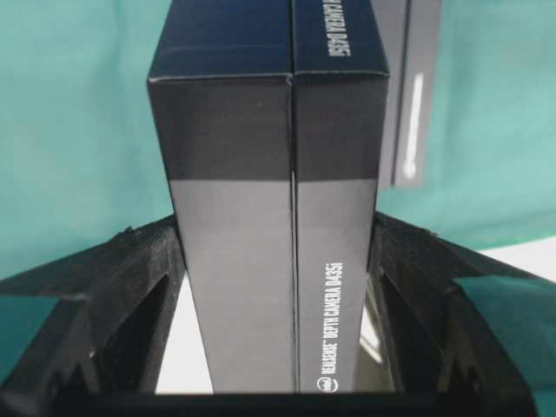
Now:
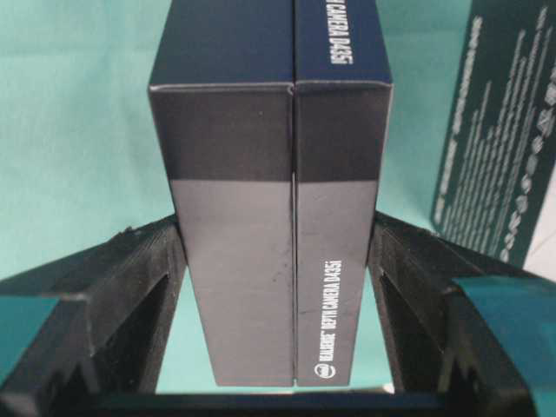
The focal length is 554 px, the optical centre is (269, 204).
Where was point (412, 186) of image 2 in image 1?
hidden
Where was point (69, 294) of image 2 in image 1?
on the gripper
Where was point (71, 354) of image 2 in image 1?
on the gripper
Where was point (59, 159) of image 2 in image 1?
[87, 111]
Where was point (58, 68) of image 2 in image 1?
[86, 54]
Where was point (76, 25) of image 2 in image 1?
[96, 29]
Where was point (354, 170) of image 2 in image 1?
moved
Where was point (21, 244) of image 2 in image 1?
[64, 169]
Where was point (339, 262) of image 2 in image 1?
moved
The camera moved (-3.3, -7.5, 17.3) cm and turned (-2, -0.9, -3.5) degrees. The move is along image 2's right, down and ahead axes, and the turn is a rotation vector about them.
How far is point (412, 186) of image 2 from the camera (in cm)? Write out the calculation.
In image 1: hidden, so can't triangulate
Estimated depth ≈ 28.1 cm
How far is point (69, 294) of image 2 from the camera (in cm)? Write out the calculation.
In image 1: it moves with the camera, so can't triangulate
Estimated depth ≈ 9.7 cm
